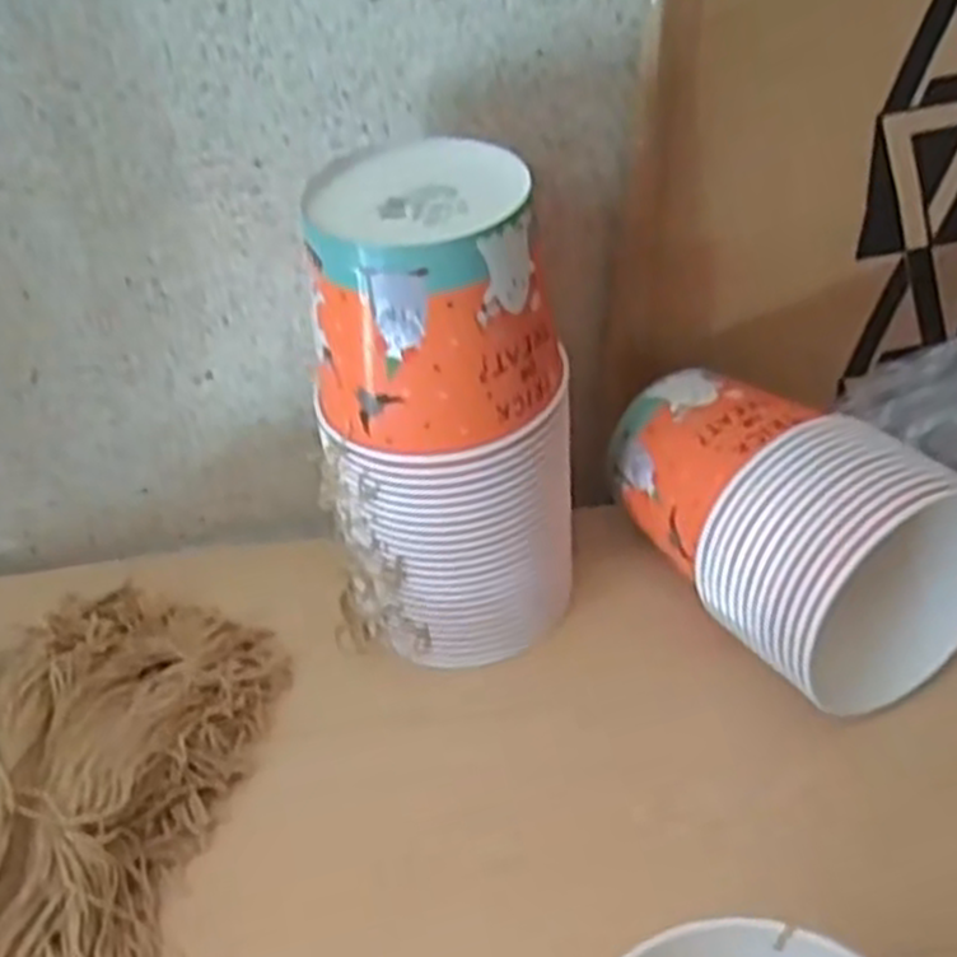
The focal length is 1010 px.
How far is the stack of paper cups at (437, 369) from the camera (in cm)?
66.3
